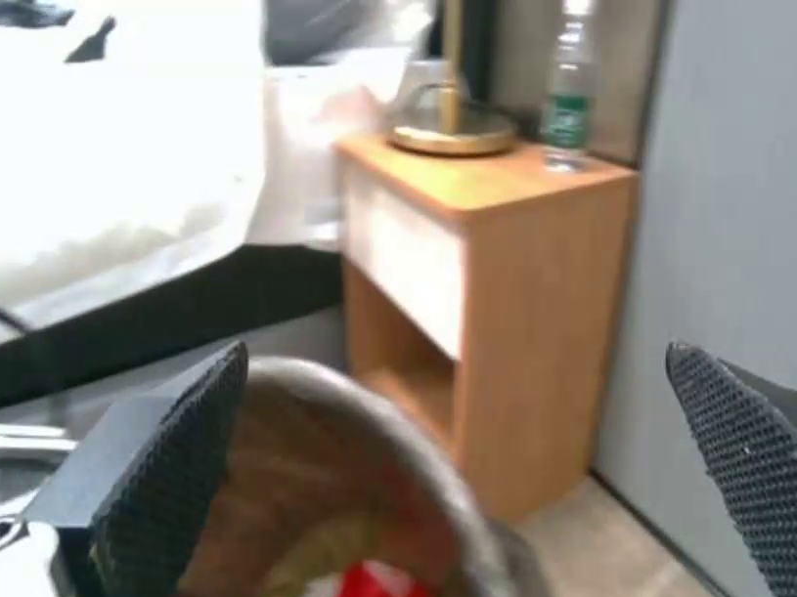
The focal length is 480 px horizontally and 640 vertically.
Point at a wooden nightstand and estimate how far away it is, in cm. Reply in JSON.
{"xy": [487, 262], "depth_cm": 58.3}
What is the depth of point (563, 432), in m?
0.80
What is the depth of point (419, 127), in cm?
74.8
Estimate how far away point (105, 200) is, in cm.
65.4
